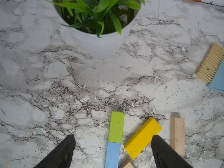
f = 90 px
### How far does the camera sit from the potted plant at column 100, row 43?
approximately 14.2 centimetres

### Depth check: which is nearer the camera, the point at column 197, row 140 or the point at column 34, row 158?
the point at column 34, row 158

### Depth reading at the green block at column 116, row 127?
approximately 20.5 centimetres

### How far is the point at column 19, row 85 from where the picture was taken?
approximately 21.8 centimetres

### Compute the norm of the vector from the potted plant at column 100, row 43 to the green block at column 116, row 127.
approximately 16.1 centimetres

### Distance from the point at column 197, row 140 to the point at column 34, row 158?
approximately 37.8 centimetres

